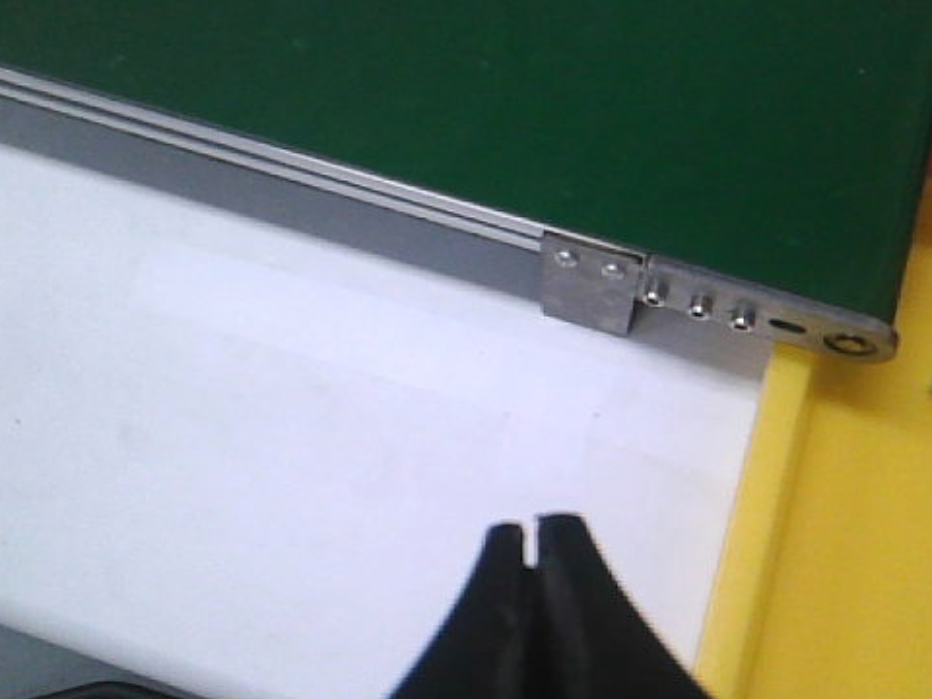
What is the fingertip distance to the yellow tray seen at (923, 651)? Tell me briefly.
roughly 10.0 inches
